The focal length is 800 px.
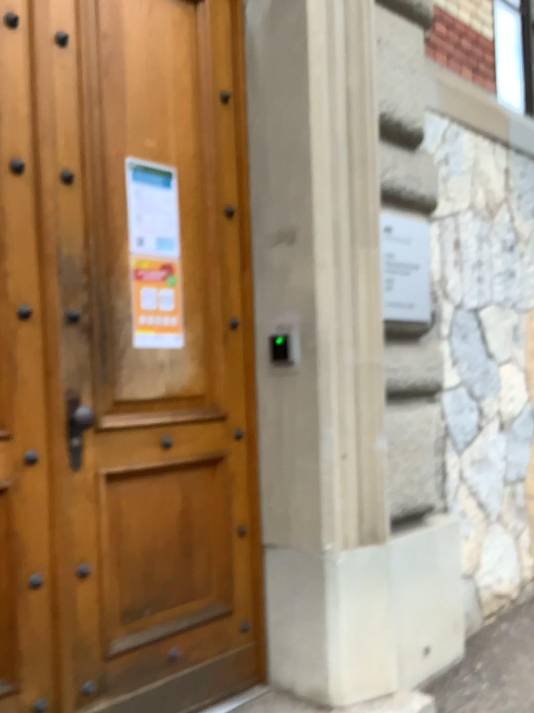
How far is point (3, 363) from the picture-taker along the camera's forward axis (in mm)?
2204

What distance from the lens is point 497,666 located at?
130 inches

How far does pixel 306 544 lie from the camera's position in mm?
2782

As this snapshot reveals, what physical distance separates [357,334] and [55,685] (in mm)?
1491

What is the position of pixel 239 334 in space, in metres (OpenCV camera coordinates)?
(-0.10, -0.08, 2.92)

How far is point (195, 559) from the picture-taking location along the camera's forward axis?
2743mm

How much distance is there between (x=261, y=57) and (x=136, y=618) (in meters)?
1.98

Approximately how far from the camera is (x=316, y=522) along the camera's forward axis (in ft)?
8.95

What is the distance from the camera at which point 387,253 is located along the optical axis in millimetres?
3066

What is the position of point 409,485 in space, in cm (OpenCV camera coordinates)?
(57, 52, 319)

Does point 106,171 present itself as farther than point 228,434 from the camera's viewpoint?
No

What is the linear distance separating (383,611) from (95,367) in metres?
1.40

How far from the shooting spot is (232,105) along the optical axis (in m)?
2.99

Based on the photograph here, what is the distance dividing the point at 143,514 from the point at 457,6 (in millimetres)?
2980

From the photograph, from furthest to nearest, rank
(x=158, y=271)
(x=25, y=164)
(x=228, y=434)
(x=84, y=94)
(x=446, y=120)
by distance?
(x=446, y=120), (x=228, y=434), (x=158, y=271), (x=84, y=94), (x=25, y=164)

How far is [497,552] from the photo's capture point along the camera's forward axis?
156 inches

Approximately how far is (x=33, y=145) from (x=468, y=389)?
7.47ft

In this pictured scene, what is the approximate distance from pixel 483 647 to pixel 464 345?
4.50 feet

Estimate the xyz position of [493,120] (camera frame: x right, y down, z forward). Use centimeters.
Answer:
(113, -117, 399)

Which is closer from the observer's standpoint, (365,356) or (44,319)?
(44,319)

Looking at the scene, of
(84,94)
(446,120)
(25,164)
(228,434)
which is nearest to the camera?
(25,164)

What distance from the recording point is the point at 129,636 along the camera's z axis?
8.19ft

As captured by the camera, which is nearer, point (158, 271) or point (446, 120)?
point (158, 271)
